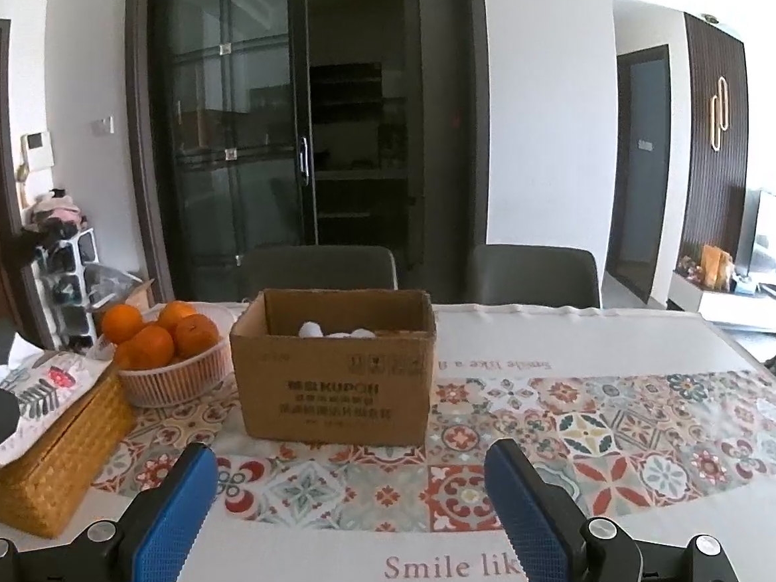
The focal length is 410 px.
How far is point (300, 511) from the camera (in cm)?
40.9
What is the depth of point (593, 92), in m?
1.245
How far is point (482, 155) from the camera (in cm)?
144.8
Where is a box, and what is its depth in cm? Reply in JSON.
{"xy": [304, 389], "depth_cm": 46.6}
